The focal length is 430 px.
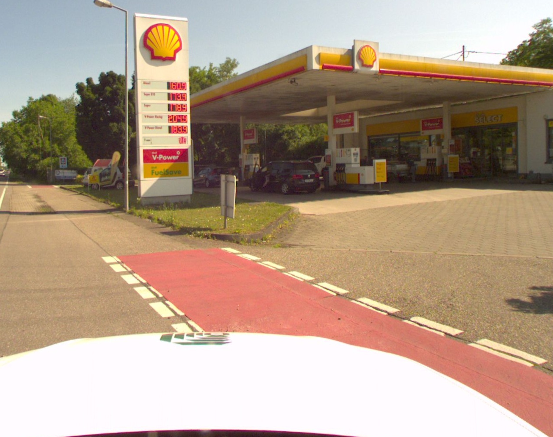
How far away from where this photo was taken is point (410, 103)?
27577 mm

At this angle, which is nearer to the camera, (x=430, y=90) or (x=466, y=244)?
(x=466, y=244)

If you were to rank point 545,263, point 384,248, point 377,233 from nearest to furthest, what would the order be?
1. point 545,263
2. point 384,248
3. point 377,233

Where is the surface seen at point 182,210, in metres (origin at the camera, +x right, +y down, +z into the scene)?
(-3.19, -0.24, 13.94)

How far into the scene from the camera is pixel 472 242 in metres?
9.92

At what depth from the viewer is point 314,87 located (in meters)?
19.3

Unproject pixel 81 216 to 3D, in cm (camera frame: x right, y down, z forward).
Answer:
(-656, -2, 1335)

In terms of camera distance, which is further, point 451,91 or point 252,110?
point 252,110

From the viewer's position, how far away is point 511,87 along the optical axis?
23.1m

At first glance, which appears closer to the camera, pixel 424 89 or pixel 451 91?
pixel 424 89

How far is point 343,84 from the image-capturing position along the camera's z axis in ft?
61.9

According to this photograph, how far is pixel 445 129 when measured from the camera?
27.4m

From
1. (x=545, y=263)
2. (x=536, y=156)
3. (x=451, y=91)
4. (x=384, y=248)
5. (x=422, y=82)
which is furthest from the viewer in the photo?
(x=536, y=156)

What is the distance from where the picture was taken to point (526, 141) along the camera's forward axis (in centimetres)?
2539

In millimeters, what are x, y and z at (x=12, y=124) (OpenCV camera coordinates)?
(-36546, -12567, 52116)

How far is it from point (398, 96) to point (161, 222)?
16.8 metres

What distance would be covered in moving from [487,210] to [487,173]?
669 inches

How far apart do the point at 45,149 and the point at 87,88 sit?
16745 mm

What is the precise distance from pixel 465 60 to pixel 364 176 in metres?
6.41

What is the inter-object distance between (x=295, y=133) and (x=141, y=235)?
35.7 meters

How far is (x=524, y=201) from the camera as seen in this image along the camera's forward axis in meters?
16.3

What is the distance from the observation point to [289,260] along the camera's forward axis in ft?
24.8

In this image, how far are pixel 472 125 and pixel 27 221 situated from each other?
2501cm
